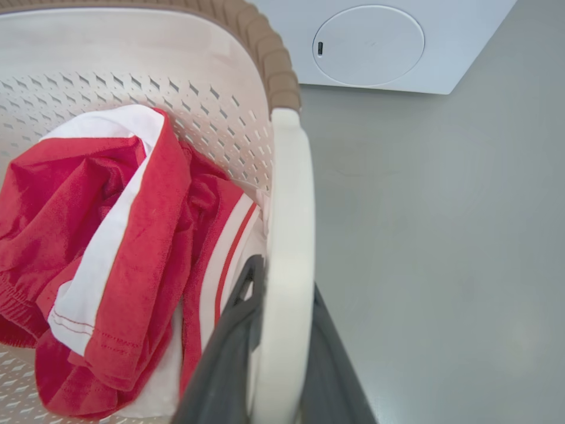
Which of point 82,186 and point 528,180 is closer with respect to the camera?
point 82,186

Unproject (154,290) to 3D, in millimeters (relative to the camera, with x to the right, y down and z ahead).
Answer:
(-61, 38, 136)

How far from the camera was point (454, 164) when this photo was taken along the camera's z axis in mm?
223

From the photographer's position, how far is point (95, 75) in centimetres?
13.7

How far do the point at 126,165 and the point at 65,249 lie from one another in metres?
0.058

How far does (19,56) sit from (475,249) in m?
0.293

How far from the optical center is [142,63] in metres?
0.126

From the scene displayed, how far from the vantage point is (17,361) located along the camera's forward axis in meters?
0.178

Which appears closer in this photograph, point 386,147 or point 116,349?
point 116,349

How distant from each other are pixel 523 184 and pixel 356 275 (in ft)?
0.451

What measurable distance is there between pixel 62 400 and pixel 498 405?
260 mm

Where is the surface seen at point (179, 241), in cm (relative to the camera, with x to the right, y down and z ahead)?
(-5.4, 1.5, 15.0)

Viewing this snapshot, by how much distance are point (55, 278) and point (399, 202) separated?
0.228 m

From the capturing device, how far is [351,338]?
0.207m

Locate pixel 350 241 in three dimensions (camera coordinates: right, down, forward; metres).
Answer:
(0.051, 0.022, 0.222)

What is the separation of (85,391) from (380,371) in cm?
18.0

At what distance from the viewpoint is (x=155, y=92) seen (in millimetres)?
140

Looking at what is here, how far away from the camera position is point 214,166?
17.7 centimetres

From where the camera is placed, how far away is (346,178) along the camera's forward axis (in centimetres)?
23.3

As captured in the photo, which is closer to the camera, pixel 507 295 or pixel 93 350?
pixel 93 350

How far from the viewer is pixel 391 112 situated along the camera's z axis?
0.783ft
